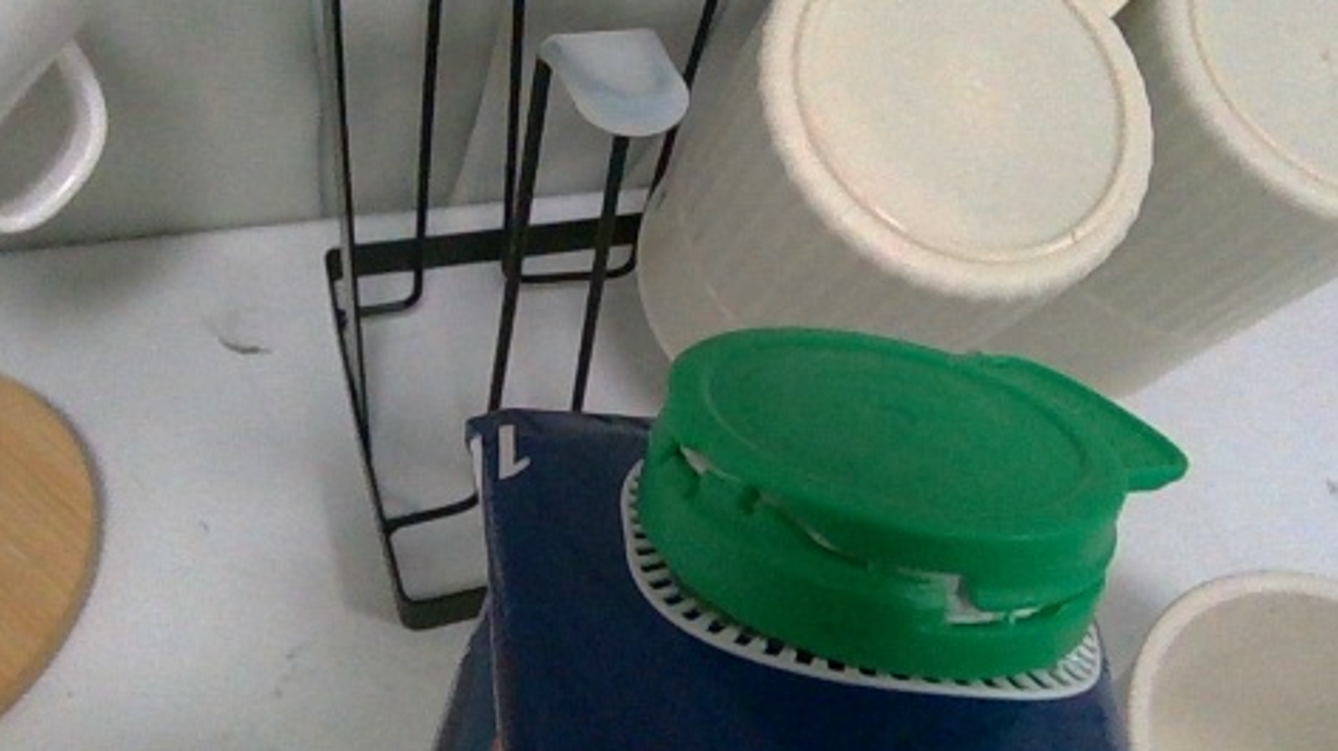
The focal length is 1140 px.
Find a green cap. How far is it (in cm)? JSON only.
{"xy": [888, 505], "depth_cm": 6.5}
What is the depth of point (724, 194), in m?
0.210
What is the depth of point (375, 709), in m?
0.269
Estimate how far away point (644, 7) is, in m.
0.318
